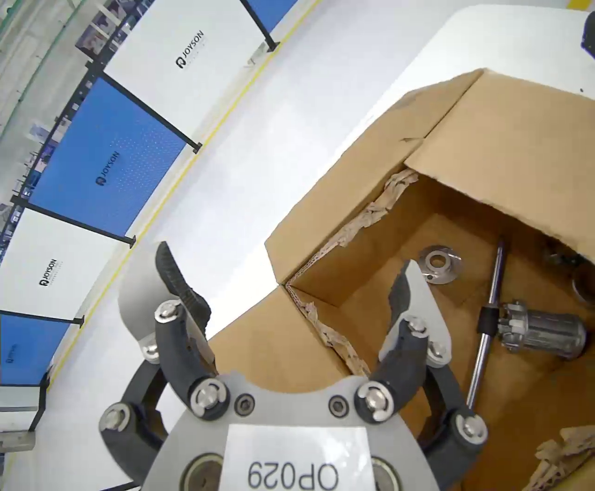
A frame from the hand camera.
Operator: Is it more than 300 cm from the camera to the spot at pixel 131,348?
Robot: no
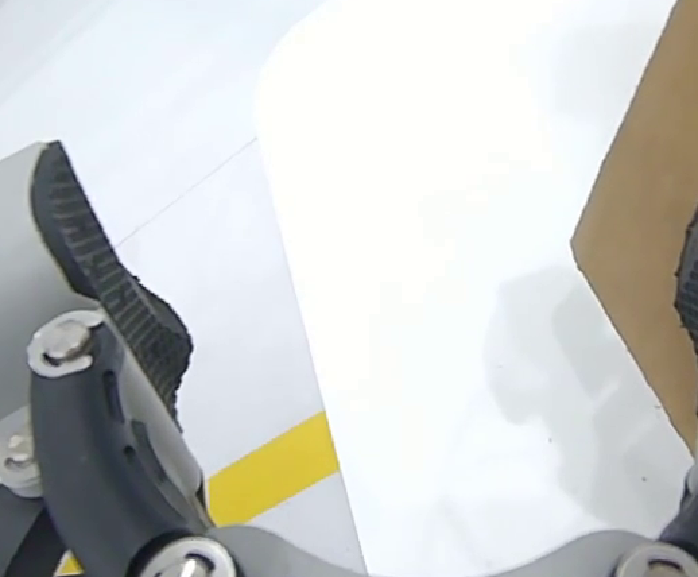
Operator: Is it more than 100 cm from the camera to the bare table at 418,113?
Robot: no
